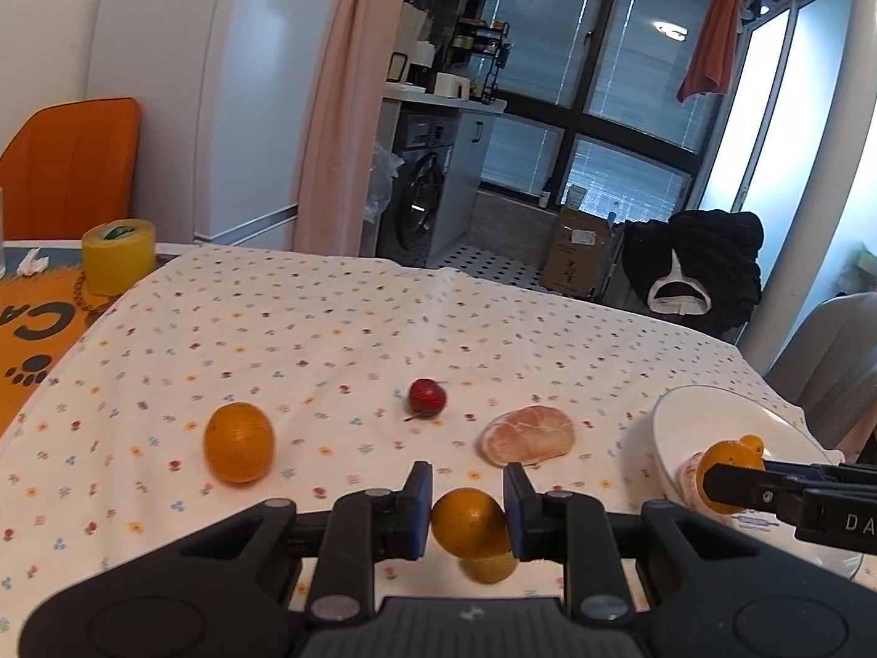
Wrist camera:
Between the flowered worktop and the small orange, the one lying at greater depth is the flowered worktop.
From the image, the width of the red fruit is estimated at 2.6 cm.
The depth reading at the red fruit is 29.1 cm.
